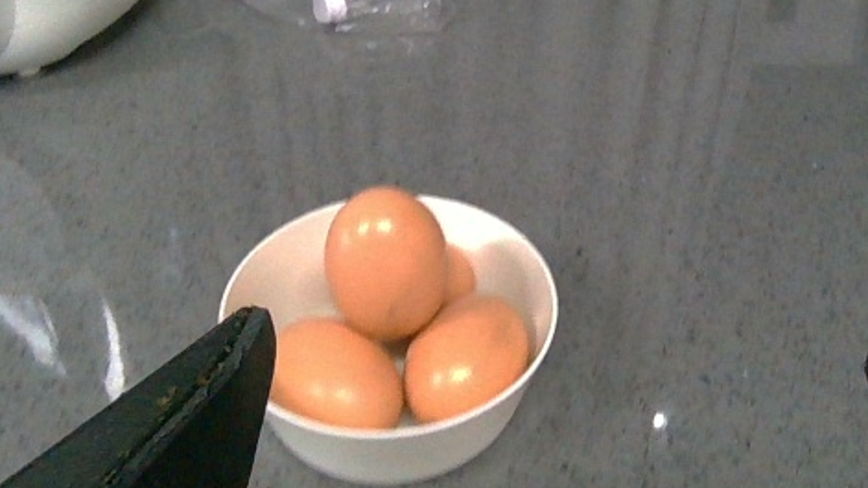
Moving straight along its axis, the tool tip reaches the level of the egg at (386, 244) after 12.0 centimetres.
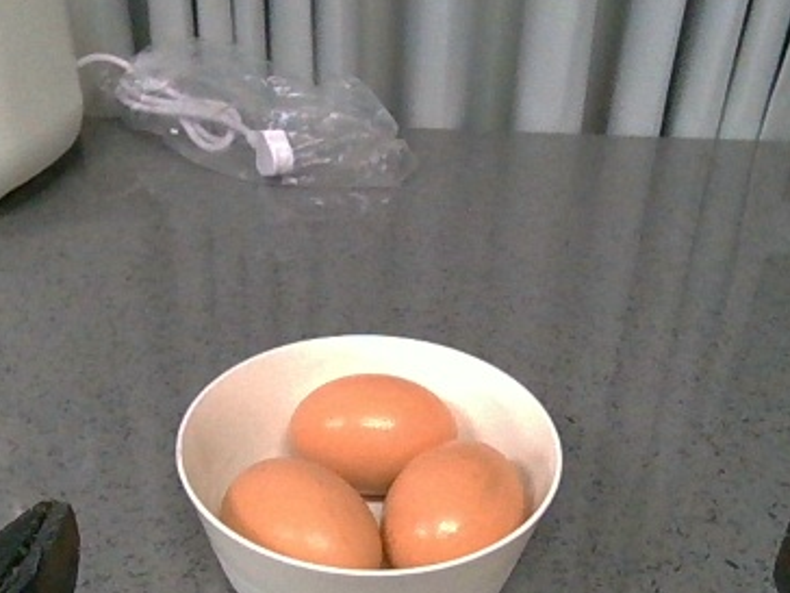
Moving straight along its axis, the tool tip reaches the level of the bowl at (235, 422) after 16.2 centimetres.
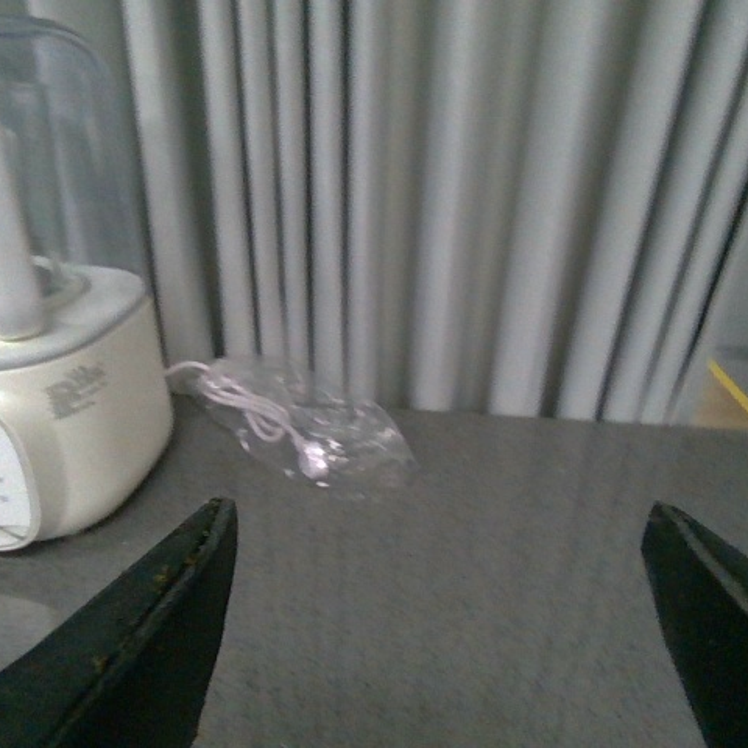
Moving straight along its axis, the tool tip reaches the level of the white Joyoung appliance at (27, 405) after 26.9 centimetres.
